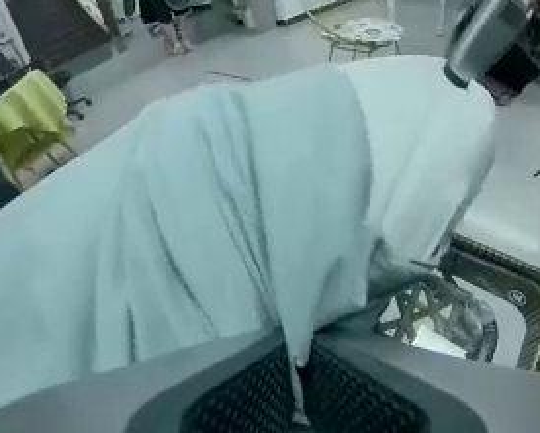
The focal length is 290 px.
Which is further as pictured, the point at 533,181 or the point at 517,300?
the point at 533,181

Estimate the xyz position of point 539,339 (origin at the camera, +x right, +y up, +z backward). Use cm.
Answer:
(24.3, -12.3, -20.2)

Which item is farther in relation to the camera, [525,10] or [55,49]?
[55,49]

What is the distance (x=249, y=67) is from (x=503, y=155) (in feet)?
7.075

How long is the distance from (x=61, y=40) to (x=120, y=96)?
119.46 inches

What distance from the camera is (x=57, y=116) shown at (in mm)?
1544

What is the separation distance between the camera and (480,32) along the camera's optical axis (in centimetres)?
14.9

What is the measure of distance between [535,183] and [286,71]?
193.8 centimetres

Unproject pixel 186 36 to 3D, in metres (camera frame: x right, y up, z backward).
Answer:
(-1.120, 2.295, -3.348)

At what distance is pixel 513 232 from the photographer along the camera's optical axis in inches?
36.15

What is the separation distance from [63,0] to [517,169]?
271.49 inches

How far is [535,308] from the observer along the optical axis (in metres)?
0.220

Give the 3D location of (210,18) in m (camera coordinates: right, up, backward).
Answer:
(-0.873, 2.686, -3.499)

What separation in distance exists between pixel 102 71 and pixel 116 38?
80.06 inches

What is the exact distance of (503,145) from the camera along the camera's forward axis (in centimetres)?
120.0

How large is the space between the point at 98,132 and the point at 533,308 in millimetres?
2790

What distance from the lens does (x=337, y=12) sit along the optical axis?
3.246 m

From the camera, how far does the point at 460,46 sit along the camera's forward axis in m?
0.157

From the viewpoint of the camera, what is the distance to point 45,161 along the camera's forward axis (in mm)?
2054

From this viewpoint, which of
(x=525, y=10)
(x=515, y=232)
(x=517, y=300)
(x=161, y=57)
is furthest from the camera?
(x=161, y=57)

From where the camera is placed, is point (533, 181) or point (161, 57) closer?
point (533, 181)

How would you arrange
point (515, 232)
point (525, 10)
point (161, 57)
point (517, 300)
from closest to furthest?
point (525, 10) < point (517, 300) < point (515, 232) < point (161, 57)

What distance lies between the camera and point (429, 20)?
259.7 centimetres
